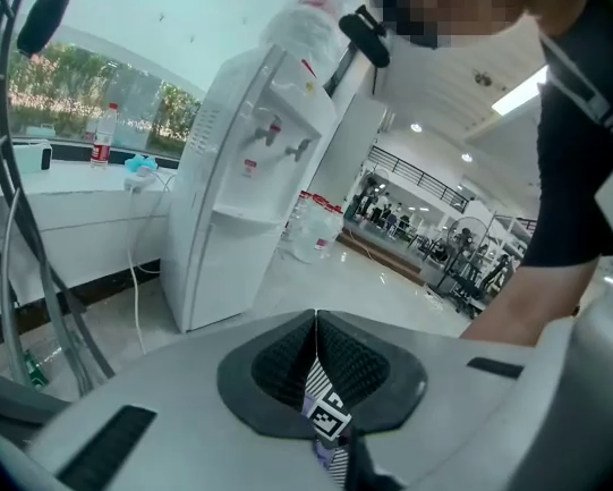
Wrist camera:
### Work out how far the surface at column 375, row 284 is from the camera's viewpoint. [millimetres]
1675

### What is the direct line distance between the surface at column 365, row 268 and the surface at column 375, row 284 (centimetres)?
34.2

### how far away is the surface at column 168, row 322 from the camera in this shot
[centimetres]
48.6

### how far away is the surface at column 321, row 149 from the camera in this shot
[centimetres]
48.5

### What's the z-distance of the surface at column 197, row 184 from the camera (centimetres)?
34.1

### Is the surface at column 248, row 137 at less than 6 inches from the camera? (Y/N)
N

